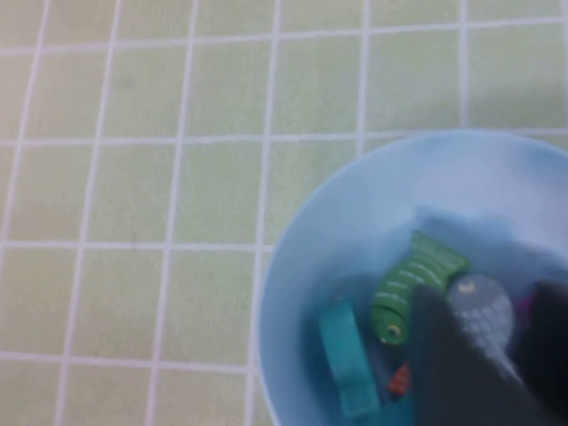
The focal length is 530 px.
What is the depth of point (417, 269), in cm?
19.6
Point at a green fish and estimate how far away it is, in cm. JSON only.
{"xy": [404, 284], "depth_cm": 19.4}
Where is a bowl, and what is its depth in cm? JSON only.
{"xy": [337, 204], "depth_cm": 19.3}
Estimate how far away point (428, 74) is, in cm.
23.6
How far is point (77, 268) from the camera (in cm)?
24.5
